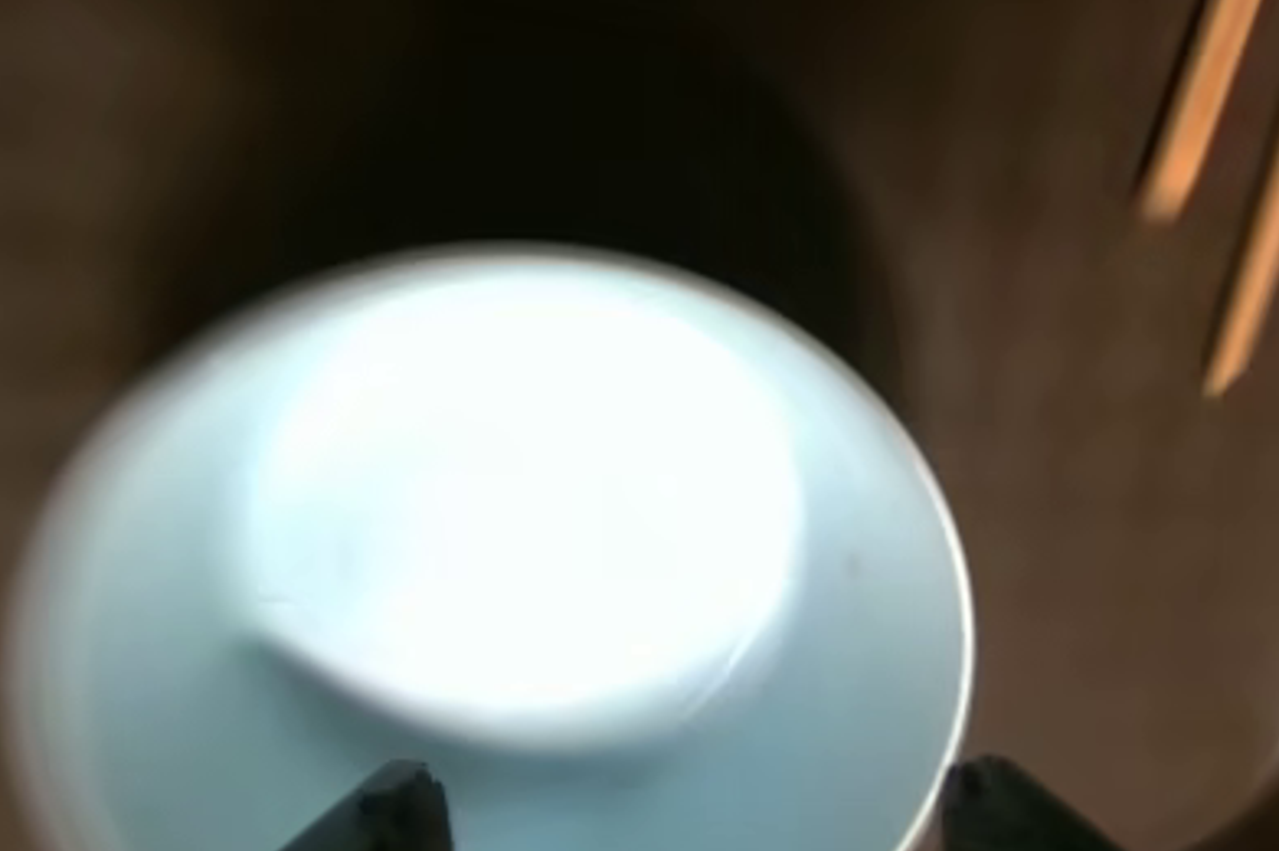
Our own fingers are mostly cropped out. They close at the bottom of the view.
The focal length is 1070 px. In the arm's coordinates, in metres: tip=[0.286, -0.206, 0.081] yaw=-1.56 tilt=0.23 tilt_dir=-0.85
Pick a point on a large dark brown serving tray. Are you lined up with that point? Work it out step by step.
Large dark brown serving tray: at (63, 90)
Where the gripper would land: (590, 493)
Error right in the picture: about -0.073 m
Error up in the picture: about 0.062 m
Picture right, in the arm's axes = (cos(yaw), sin(yaw)) = (cos(-1.56), sin(-1.56)) = (0.011, -1.000)
Picture up, in the arm's axes = (-sin(yaw), cos(yaw)) = (1.000, 0.011)
Move = error right * picture right + error up * picture up = -0.073 * (0.011, -1.000) + 0.062 * (1.000, 0.011) = (0.061, 0.074) m
Goal = tip + move = (0.286, -0.206) + (0.061, 0.074) = (0.347, -0.132) m
Distance to move = sqrt(0.061^2 + 0.074^2) = 0.096 m
Lined up (within 0.02 m)? 0.096 >= 0.02, so no
